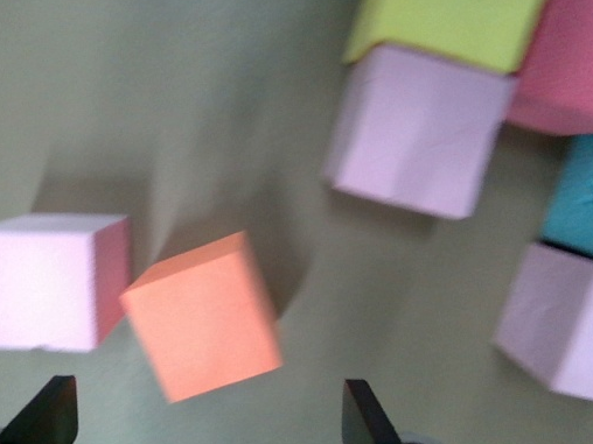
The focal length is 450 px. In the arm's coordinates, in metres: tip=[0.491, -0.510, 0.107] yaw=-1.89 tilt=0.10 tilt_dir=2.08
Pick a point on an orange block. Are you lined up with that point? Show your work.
Orange block: pixel (201, 311)
Spot straight below the gripper: (226, 340)
Offset right in the image ≈ -0.012 m
Offset up in the image ≈ 0.014 m
Image right, in the arm's axes = (cos(yaw), sin(yaw)) = (cos(-1.89), sin(-1.89)) = (-0.314, -0.949)
Image up, in the arm's axes = (-sin(yaw), cos(yaw)) = (0.949, -0.314)
Move = offset right × image right + offset up × image up = -0.012 × (-0.314, -0.949) + 0.014 × (0.949, -0.314) = (0.017, 0.007) m
Target = tip + move = (0.491, -0.510) + (0.017, 0.007) = (0.508, -0.503) m
Distance to move = √(0.017² + 0.007²) = 0.018 m
Lined up (within 0.02 m)? 0.018 < 0.02, so yes
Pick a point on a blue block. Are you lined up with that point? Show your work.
Blue block: pixel (577, 224)
Spot straight below the gripper: (226, 340)
Offset right in the image ≈ 0.181 m
Offset up in the image ≈ 0.050 m
Image right, in the arm's axes = (cos(yaw), sin(yaw)) = (cos(-1.89), sin(-1.89)) = (-0.314, -0.949)
Image up, in the arm's axes = (-sin(yaw), cos(yaw)) = (0.949, -0.314)
Move = offset right × image right + offset up × image up = 0.181 × (-0.314, -0.949) + 0.050 × (0.949, -0.314) = (-0.009, -0.187) m
Target = tip + move = (0.491, -0.510) + (-0.009, -0.187) = (0.482, -0.697) m
Distance to move = √((-0.009)² + (-0.187)²) = 0.187 m
Lined up (within 0.02 m)? 0.187 ≥ 0.02, so no
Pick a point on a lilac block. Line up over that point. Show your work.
Lilac block: pixel (420, 115)
Spot straight below the gripper: (226, 340)
Offset right in the image ≈ 0.088 m
Offset up in the image ≈ 0.105 m
Image right, in the arm's axes = (cos(yaw), sin(yaw)) = (cos(-1.89), sin(-1.89)) = (-0.314, -0.949)
Image up, in the arm's axes = (-sin(yaw), cos(yaw)) = (0.949, -0.314)
Move = offset right × image right + offset up × image up = 0.088 × (-0.314, -0.949) + 0.105 × (0.949, -0.314) = (0.072, -0.116) m
Target = tip + move = (0.491, -0.510) + (0.072, -0.116) = (0.563, -0.626) m
Distance to move = √(0.072² + (-0.116)²) = 0.137 m
Lined up before the move (within 0.02 m)? 0.137 ≥ 0.02, so no
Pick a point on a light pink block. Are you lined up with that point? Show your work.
Light pink block: pixel (553, 331)
Spot straight below the gripper: (226, 340)
Offset right in the image ≈ 0.165 m
Offset up in the image ≈ -0.001 m
Image right, in the arm's axes = (cos(yaw), sin(yaw)) = (cos(-1.89), sin(-1.89)) = (-0.314, -0.949)
Image up, in the arm's axes = (-sin(yaw), cos(yaw)) = (0.949, -0.314)
Move = offset right × image right + offset up × image up = 0.165 × (-0.314, -0.949) + (-0.001) × (0.949, -0.314) = (-0.053, -0.156) m
Target = tip + move = (0.491, -0.510) + (-0.053, -0.156) = (0.438, -0.666) m
Distance to move = √((-0.053)² + (-0.156)²) = 0.165 m
Lined up (within 0.02 m)? 0.165 ≥ 0.02, so no
